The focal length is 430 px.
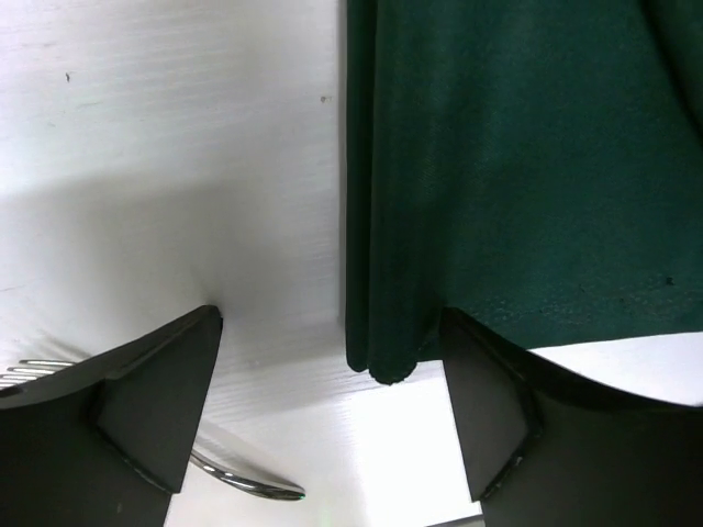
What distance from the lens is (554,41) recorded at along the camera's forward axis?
0.10m

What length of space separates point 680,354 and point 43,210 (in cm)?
27.7

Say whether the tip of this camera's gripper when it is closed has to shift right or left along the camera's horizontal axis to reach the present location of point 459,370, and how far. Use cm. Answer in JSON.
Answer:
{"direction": "right", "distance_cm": 3.7}

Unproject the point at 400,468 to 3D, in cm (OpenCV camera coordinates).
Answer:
(3.2, 11.2, 24.0)

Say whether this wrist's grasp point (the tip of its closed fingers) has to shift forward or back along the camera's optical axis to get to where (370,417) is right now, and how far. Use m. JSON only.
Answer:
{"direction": "forward", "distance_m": 0.055}

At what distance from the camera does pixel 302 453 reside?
0.21 metres

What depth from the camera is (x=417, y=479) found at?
252mm

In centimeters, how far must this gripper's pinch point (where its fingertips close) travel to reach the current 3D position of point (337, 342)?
2.3

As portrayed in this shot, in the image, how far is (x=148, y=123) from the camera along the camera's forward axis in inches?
4.26

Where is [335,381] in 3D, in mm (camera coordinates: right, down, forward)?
(-3, 48, 183)

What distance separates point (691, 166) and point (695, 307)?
0.07 metres

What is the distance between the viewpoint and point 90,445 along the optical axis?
75 mm

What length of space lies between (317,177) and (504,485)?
89mm

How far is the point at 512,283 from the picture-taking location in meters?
0.16

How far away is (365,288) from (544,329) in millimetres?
80

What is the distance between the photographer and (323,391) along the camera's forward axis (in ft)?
0.61

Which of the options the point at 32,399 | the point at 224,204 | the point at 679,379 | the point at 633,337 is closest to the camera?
the point at 32,399

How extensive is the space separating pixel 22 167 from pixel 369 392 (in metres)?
0.15

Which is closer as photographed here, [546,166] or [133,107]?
[133,107]

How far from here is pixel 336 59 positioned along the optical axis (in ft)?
0.35

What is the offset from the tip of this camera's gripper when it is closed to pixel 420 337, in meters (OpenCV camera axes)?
(0.034, 0.010, 0.013)

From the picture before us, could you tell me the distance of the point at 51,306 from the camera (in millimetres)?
137

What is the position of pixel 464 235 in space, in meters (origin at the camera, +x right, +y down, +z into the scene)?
(0.040, -0.011, 0.142)

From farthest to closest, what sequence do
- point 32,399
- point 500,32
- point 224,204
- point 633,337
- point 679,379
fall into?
1. point 679,379
2. point 633,337
3. point 224,204
4. point 500,32
5. point 32,399

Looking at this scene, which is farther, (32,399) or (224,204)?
(224,204)

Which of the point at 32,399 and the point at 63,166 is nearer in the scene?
the point at 32,399

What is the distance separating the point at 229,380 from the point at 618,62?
16.5cm
